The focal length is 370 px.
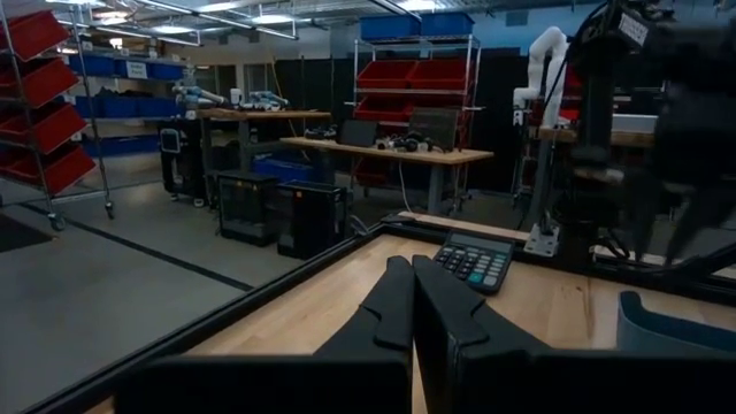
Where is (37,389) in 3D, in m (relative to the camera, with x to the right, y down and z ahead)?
(-1.290, 0.695, 1.431)

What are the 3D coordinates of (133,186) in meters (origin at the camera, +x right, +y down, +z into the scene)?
(-2.982, -0.293, 4.659)

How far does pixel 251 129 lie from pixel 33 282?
7.223 ft

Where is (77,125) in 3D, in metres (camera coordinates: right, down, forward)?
(-2.577, -0.741, 3.241)

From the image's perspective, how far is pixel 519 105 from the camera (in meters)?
2.544

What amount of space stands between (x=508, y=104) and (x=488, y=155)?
0.859m

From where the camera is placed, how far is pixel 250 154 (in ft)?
12.191

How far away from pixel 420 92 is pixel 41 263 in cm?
324.9

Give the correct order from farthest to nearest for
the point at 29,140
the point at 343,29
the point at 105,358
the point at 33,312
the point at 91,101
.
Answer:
the point at 343,29
the point at 91,101
the point at 29,140
the point at 33,312
the point at 105,358

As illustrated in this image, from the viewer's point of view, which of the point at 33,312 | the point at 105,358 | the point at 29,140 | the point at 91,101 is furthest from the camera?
the point at 91,101

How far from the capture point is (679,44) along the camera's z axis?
1.195 ft

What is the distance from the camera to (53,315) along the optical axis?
1.941 meters

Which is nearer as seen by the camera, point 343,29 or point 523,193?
point 523,193

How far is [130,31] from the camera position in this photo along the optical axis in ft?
15.114

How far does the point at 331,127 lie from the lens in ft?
11.942

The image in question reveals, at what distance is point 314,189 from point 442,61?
183.9 centimetres

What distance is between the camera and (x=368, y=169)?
12.060 feet

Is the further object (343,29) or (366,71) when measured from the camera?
(343,29)

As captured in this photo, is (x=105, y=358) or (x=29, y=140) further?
(x=29, y=140)

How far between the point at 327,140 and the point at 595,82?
115.71 inches

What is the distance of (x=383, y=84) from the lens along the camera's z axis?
3.646m

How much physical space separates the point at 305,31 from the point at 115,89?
2.411 metres

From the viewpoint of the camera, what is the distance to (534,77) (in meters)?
2.452
